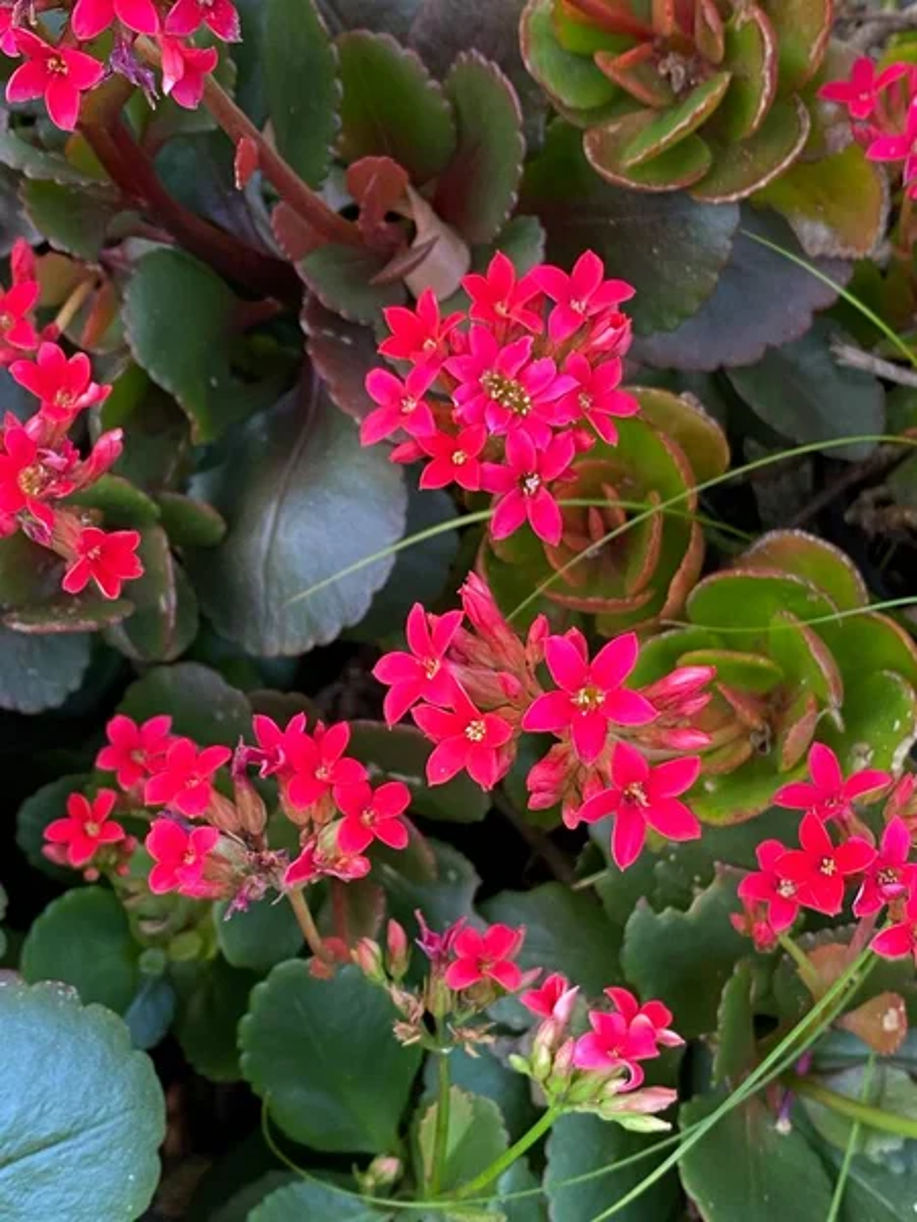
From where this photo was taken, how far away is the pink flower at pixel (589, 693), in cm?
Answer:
About 21.9 cm
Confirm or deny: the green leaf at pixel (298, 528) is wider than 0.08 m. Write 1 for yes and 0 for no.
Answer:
0
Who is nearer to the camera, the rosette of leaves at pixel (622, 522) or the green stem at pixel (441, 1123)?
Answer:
The green stem
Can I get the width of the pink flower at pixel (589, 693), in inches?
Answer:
About 0.6 in
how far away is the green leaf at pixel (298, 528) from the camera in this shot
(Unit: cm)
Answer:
About 30.5 cm
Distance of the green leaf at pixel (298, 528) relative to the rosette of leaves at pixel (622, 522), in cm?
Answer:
About 5.2 cm
